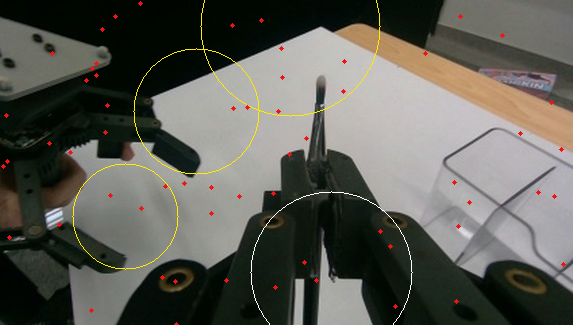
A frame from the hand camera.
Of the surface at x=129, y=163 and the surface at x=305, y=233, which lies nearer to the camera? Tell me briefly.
Closer: the surface at x=305, y=233
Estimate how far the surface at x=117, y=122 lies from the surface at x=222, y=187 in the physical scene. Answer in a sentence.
They're about 14.9 cm apart.
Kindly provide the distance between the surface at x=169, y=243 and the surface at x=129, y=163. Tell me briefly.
Straight line: 14.7 cm.
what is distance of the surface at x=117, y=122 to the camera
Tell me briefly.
Roughly 21.0 cm.
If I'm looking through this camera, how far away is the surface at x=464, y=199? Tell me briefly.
Roughly 19.7 cm from the viewpoint.
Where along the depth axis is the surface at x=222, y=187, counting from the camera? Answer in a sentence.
Its depth is about 33.9 cm.
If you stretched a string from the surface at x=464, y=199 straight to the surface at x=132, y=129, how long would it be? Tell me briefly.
Around 23.8 cm.
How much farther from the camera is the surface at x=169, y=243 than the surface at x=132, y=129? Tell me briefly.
By about 8.2 cm.
